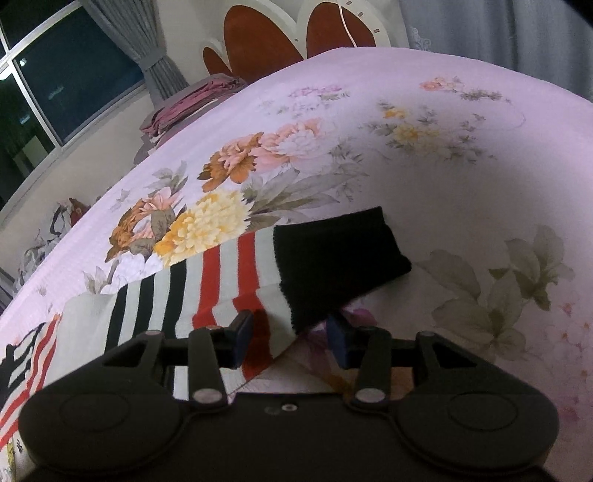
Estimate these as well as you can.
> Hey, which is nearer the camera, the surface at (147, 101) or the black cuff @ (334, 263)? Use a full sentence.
In this photo, of the surface at (147, 101) and the black cuff @ (334, 263), the one closer to the camera is the black cuff @ (334, 263).
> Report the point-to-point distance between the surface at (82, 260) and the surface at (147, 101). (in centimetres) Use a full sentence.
A straight line from the surface at (82, 260) to the surface at (147, 101) would be 166.4cm long.
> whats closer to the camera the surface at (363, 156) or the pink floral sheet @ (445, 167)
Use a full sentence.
In this photo, of the surface at (363, 156) and the pink floral sheet @ (445, 167), the one closer to the camera is the pink floral sheet @ (445, 167).
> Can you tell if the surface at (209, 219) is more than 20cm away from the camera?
yes
